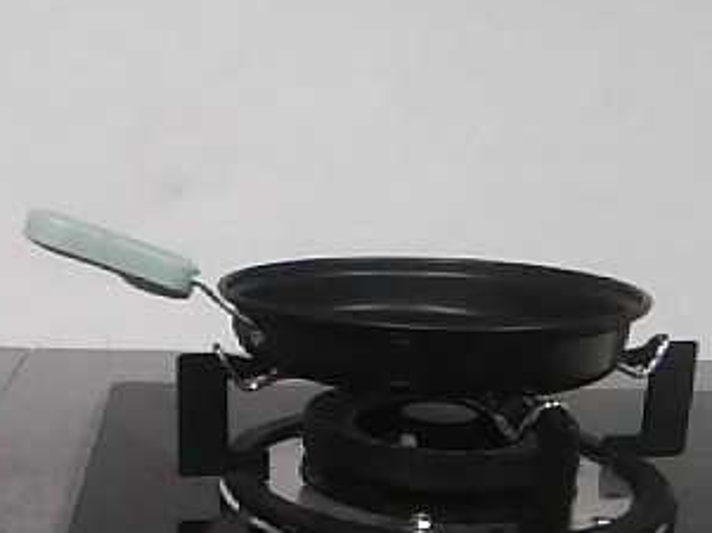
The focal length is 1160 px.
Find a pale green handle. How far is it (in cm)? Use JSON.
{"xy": [112, 252], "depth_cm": 39.1}
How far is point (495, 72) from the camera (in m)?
0.697
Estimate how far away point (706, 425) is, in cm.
59.1
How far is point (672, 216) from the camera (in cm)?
72.3
